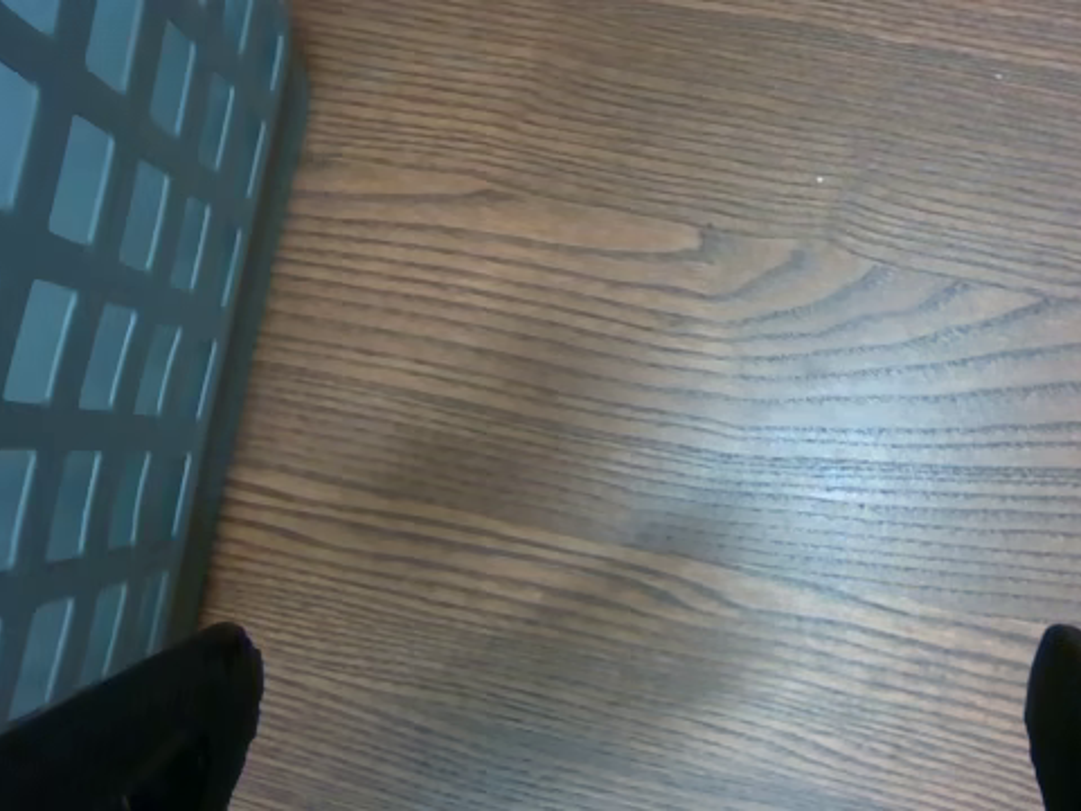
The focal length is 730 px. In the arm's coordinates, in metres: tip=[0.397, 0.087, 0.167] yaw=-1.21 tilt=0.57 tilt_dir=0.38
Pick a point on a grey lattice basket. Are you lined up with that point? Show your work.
Grey lattice basket: pixel (106, 111)
Going straight down, the gripper lands at: (638, 555)
Gap right in the image ≈ -0.119 m
Gap up in the image ≈ 0.107 m
Image right, in the arm's axes = (cos(yaw), sin(yaw)) = (cos(-1.21), sin(-1.21)) = (0.353, -0.936)
Image up, in the arm's axes = (-sin(yaw), cos(yaw)) = (0.936, 0.353)
Move = gap right × image right + gap up × image up = -0.119 × (0.353, -0.936) + 0.107 × (0.936, 0.353) = (0.058, 0.149) m
Target = tip + move = (0.397, 0.087) + (0.058, 0.149) = (0.455, 0.236) m
Length of the move = √(0.058² + 0.149²) = 0.160 m
Lined up (within 0.02 m)? 0.160 ≥ 0.02, so no
